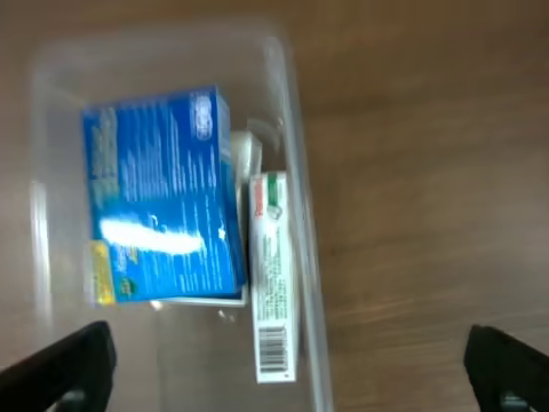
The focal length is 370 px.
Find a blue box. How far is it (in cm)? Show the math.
Pixel: (164, 230)
Opposite edges: (155, 97), (170, 296)
Size in pixels = sqrt((170 - 155)**2 + (296 - 97)**2) = 200 px
True size ~ 11.1 cm
Distance = focal length * true size / size in pixels = 370 * 11.1 / 200 = 20.5 cm
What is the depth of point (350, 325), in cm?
26.7
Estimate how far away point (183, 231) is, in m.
0.20
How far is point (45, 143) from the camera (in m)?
0.29
